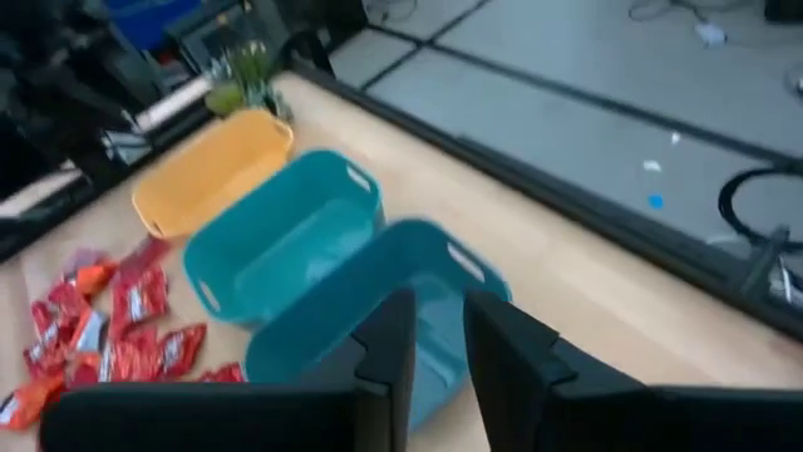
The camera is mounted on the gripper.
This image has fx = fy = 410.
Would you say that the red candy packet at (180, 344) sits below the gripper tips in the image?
yes
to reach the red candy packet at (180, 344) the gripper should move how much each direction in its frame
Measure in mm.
left 253 / down 215 / forward 267
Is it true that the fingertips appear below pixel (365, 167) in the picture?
yes
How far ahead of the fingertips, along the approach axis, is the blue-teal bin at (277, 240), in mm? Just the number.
367
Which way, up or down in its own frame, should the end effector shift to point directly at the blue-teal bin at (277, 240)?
down
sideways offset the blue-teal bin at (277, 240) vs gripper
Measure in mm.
left 166
